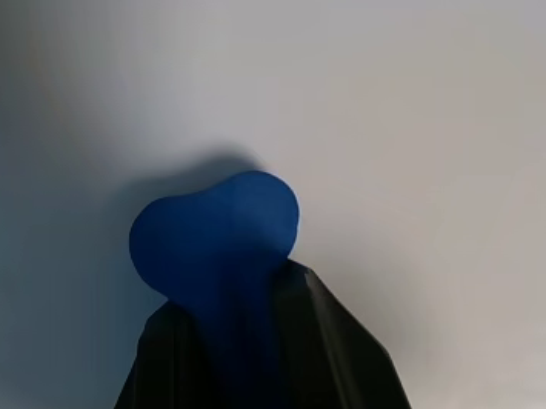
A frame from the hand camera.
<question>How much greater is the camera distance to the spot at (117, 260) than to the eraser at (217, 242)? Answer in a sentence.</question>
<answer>Compared with the eraser at (217, 242), the spot at (117, 260) is farther from the lens by 3.0 cm.</answer>
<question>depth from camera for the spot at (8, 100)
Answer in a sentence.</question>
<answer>In camera coordinates, the spot at (8, 100) has a depth of 14.8 cm.</answer>
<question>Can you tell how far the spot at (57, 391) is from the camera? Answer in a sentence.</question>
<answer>The spot at (57, 391) lies at roughly 15.9 cm from the camera.</answer>
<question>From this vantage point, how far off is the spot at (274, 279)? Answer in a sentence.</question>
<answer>The spot at (274, 279) has a depth from the camera of 12.0 cm.</answer>
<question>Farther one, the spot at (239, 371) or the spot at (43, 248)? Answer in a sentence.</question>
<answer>For the spot at (239, 371) versus the spot at (43, 248), the deeper object is the spot at (43, 248).</answer>
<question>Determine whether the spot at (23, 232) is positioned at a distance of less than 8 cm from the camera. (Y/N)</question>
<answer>N</answer>
